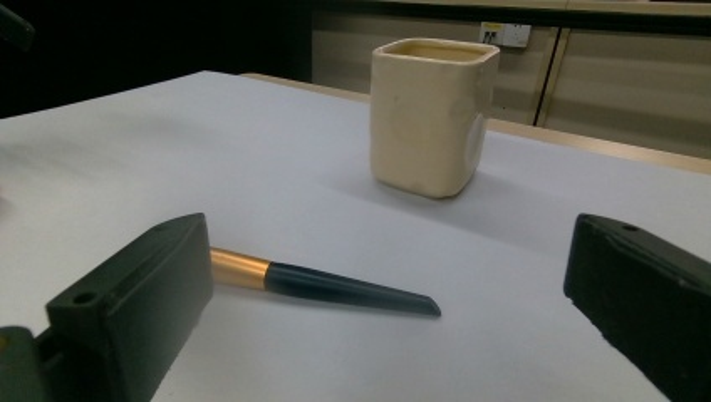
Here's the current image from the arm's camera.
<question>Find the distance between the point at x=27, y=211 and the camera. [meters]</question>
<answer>About 0.283m</answer>
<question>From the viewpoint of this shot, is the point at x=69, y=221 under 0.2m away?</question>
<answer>No</answer>
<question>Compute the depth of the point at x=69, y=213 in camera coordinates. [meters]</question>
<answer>About 0.281m</answer>
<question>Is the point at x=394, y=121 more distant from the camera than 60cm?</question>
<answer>No</answer>
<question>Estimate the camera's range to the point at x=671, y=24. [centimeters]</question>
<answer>About 82.0cm</answer>
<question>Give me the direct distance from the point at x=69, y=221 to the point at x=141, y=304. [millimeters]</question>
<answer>About 275mm</answer>
